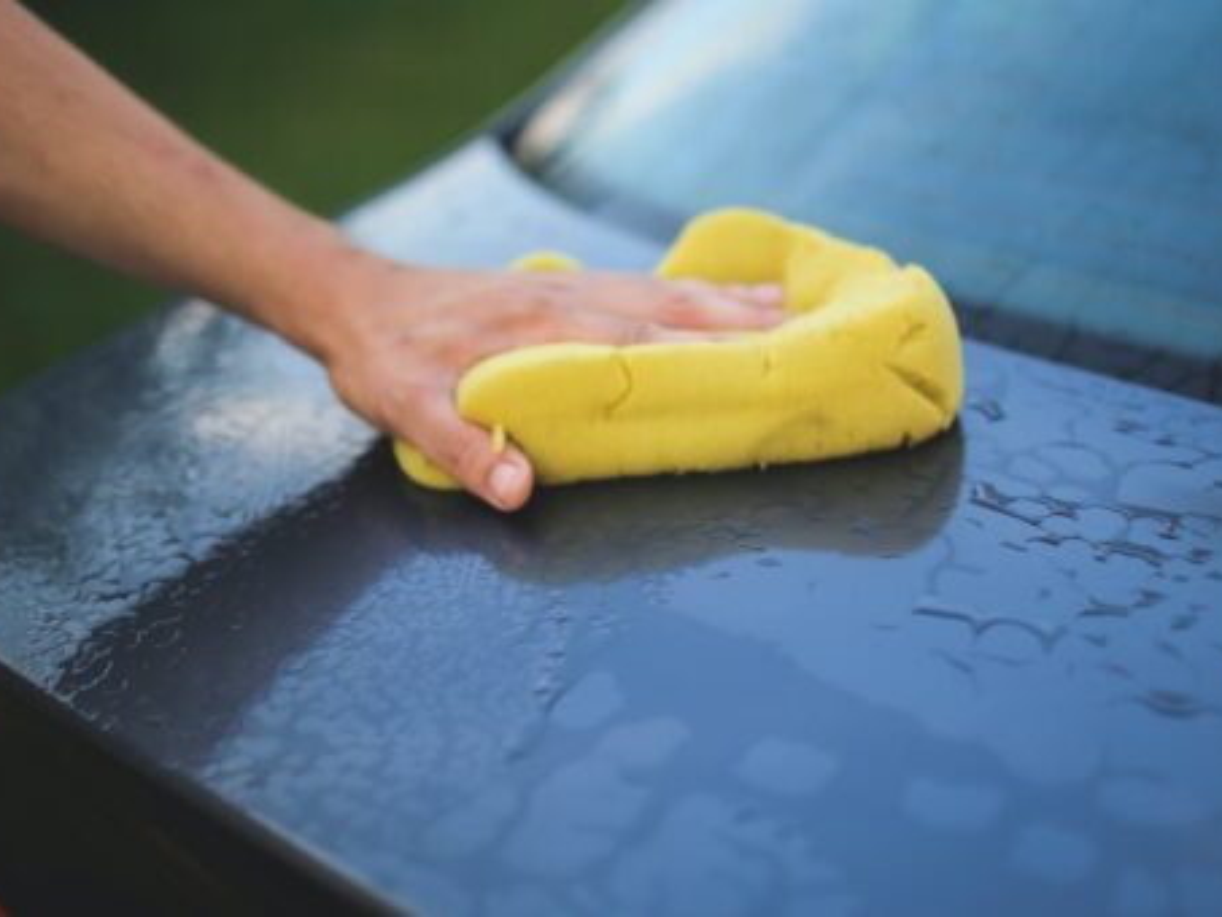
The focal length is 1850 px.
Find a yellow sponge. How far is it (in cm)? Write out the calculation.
Position in the image: (740, 384)
Edge pixels: (395, 443), (956, 324)
Apparent size = sqrt((956 - 395)**2 + (443 - 324)**2) = 573 px
Real size ~ 21.0 cm
Distance from the camera = focal length * real size / apparent size = 1850 * 21.0 / 573 = 67.8 cm
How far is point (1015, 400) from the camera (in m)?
0.700
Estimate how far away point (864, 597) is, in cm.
60.1
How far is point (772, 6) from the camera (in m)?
0.948
